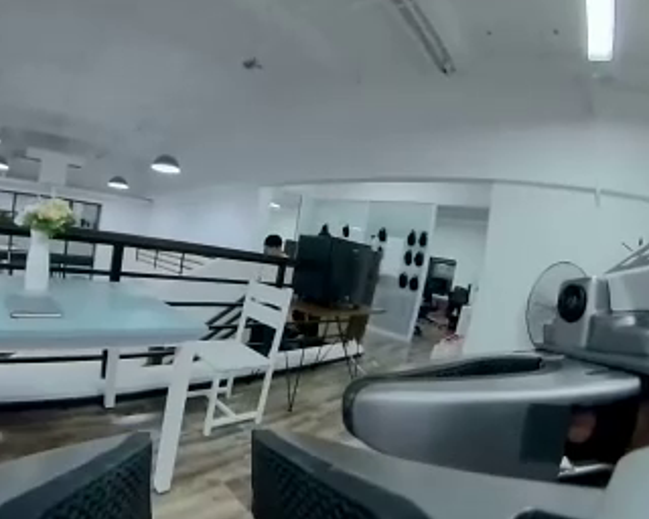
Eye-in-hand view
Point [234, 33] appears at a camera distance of 3.16 metres.
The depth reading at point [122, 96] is 3.98 metres.
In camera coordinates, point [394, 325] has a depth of 5.69 metres.
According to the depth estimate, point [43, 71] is 2.84 metres from the camera.
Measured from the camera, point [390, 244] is 5.92 metres away.
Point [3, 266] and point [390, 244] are 5.69 metres apart.
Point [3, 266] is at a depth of 0.94 metres.
